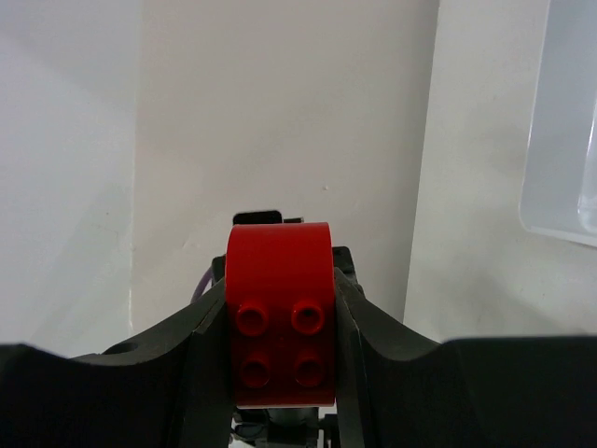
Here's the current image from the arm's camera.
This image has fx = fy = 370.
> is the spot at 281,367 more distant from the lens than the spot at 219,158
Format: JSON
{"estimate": false}
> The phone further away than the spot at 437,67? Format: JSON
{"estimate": null}
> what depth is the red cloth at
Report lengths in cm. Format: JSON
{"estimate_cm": null}
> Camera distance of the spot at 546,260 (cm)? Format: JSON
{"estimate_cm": 29.0}
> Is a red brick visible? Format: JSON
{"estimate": true}
